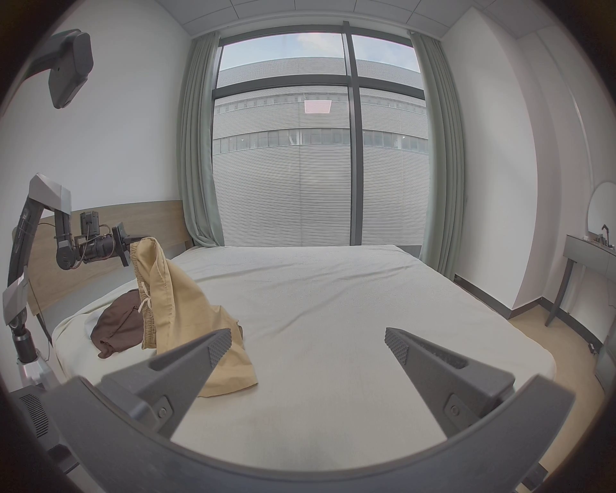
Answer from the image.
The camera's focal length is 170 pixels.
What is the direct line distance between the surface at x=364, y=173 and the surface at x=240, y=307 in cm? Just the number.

139.1

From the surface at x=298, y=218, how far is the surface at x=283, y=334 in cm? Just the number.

121.3

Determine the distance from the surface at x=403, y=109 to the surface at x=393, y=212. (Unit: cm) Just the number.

106.5

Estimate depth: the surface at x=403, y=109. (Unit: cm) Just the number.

119.1

